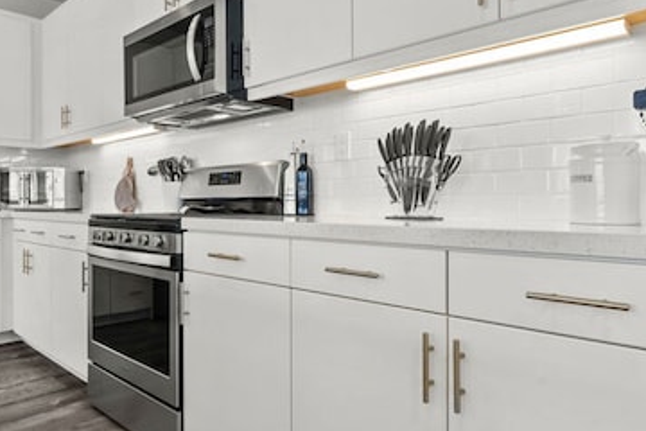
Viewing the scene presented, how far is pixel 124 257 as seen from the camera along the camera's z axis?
7.03 feet

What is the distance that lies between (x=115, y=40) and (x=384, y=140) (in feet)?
6.03

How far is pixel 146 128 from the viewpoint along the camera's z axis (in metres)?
2.91

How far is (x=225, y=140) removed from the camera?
2.57 metres

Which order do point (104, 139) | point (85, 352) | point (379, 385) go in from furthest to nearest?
1. point (104, 139)
2. point (85, 352)
3. point (379, 385)

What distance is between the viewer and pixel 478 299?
1196 mm

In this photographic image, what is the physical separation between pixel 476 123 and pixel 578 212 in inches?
18.0

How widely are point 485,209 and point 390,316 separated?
61cm

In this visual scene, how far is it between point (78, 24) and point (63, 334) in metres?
1.98

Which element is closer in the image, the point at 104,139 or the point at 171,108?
the point at 171,108

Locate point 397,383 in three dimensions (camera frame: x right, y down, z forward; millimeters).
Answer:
(172, 411, 1320)

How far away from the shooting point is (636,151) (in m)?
1.43

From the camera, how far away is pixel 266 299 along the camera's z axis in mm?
1632

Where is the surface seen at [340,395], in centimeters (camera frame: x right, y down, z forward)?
(4, 49, 144)

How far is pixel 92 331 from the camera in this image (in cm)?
239

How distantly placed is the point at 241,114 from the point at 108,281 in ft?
3.25

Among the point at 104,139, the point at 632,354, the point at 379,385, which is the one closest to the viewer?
the point at 632,354

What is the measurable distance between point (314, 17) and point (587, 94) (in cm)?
87

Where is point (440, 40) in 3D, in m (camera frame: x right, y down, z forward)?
(0.32, -0.50, 1.52)

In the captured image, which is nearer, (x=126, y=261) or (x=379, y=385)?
(x=379, y=385)

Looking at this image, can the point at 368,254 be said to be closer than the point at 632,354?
No

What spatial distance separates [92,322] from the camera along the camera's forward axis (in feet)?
7.88

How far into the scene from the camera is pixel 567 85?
161cm
